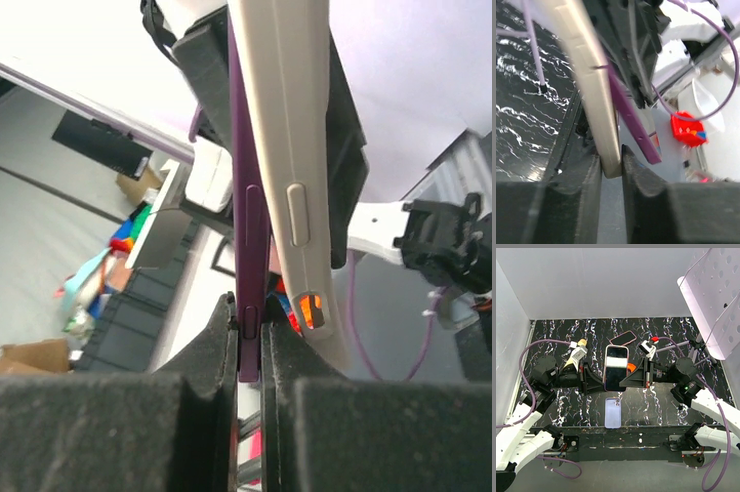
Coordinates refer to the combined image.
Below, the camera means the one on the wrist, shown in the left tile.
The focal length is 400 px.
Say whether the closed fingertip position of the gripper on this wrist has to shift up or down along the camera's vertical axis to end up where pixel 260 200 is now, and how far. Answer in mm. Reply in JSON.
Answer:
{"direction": "up", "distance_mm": 31}

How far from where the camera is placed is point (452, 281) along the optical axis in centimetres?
46.6

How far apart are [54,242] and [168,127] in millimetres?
2336

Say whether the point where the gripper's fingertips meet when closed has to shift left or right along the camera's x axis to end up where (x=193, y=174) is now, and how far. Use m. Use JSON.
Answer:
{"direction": "left", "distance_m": 0.069}

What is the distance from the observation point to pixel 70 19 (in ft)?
2.196

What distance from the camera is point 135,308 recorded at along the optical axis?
241.6 cm

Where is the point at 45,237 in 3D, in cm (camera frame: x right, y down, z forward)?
(-137.4, -6.0, 277.9)

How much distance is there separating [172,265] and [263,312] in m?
2.670

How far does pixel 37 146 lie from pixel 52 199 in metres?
0.525

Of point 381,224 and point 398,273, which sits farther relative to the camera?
point 398,273

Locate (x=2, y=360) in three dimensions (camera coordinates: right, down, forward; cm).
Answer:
(-124.1, 58.3, 205.6)

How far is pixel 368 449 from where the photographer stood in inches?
1.18

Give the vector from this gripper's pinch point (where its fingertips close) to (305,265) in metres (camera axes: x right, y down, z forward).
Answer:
(0.011, -0.017, -0.055)

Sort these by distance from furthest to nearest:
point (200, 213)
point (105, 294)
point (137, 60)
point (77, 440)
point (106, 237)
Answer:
point (106, 237)
point (105, 294)
point (137, 60)
point (200, 213)
point (77, 440)

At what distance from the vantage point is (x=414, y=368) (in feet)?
1.821

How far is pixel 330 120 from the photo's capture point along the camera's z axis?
0.646 ft

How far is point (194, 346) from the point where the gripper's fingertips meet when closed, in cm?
5.7

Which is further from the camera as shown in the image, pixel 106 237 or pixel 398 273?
pixel 106 237

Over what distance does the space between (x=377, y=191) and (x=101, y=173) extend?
291.5 cm

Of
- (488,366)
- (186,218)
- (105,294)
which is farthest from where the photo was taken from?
(105,294)

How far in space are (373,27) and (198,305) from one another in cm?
225.5

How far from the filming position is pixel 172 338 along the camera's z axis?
2.462 meters

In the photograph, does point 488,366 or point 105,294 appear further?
point 105,294

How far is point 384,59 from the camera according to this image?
62.8 centimetres

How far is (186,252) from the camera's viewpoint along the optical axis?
2.863m

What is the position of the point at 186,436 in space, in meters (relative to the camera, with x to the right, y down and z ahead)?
(-0.006, 0.018, 0.039)

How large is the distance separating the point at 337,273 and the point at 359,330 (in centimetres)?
20.0
